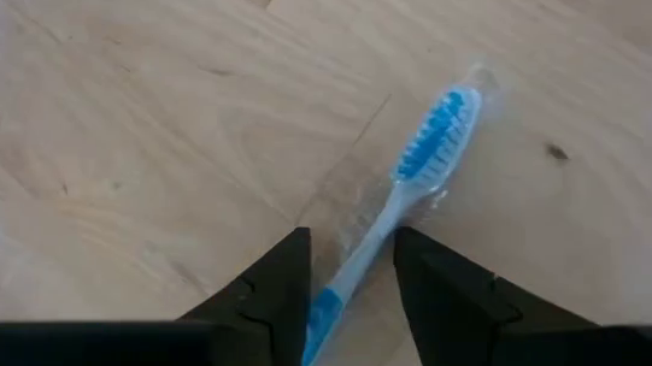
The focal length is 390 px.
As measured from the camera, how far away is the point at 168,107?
11.8 cm

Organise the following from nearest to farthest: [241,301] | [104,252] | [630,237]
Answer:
[241,301]
[630,237]
[104,252]

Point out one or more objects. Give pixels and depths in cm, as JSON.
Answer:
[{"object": "white-and-blue wrapped toothbrush", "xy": [427, 149], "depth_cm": 10.1}]

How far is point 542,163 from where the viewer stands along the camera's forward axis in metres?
0.104

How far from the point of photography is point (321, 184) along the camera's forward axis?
0.112 m

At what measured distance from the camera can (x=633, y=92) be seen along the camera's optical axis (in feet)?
0.330

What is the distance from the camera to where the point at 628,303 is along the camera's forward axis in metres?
0.101

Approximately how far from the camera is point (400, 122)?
0.109 metres

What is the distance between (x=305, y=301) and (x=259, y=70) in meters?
0.068

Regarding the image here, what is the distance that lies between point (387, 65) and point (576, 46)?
0.049 m

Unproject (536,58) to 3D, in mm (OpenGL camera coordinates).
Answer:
(56, 33, -104)

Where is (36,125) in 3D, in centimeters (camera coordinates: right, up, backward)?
(-9.6, 1.9, -12.5)

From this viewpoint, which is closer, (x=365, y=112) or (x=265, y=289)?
(x=265, y=289)

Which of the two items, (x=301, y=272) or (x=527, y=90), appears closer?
(x=301, y=272)

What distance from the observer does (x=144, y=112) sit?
0.119 m

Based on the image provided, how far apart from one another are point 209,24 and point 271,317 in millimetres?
94

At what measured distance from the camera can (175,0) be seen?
11.8 centimetres

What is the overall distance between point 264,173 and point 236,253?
0.025 metres
